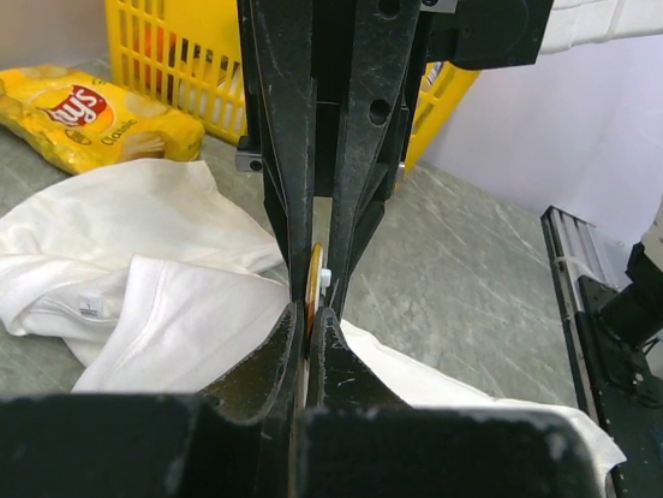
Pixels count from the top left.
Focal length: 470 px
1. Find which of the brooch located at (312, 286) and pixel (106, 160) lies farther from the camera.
pixel (106, 160)
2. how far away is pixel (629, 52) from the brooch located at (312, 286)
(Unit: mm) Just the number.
746
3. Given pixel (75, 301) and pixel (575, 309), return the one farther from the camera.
pixel (575, 309)
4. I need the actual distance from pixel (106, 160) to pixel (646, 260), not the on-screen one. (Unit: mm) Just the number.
587
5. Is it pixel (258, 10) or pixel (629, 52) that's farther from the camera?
pixel (629, 52)
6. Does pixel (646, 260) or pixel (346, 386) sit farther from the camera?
pixel (646, 260)
